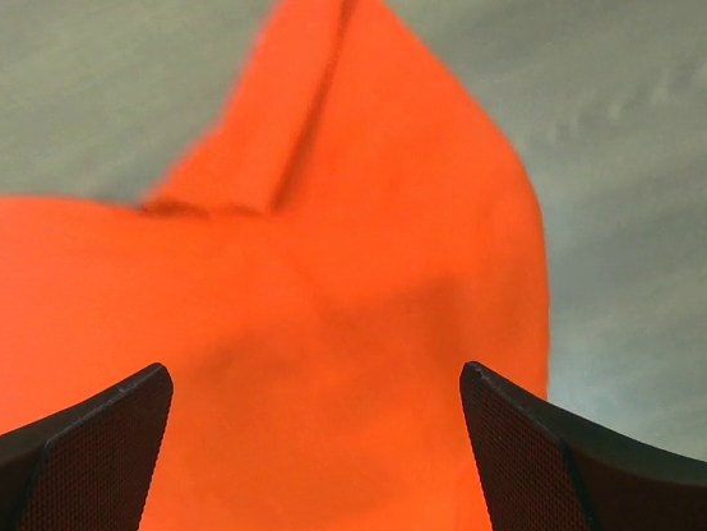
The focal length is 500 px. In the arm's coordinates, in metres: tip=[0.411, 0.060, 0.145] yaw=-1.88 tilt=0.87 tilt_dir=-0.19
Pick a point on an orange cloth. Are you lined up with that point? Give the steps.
Orange cloth: at (342, 248)
Where the gripper would land, going straight down: (355, 341)
Gap right in the picture ≈ -0.006 m
Gap up in the picture ≈ 0.051 m
Picture right, in the arm's axes = (cos(yaw), sin(yaw)) = (cos(-1.88), sin(-1.88)) = (-0.304, -0.953)
Picture up, in the arm's axes = (-sin(yaw), cos(yaw)) = (0.953, -0.304)
Move = gap right × picture right + gap up × picture up = -0.006 × (-0.304, -0.953) + 0.051 × (0.953, -0.304) = (0.050, -0.010) m
New position = tip + move = (0.411, 0.060) + (0.050, -0.010) = (0.461, 0.050) m
Distance to move = √(0.050² + (-0.010)²) = 0.051 m
Lined up (within 0.02 m)? 0.051 ≥ 0.02, so no
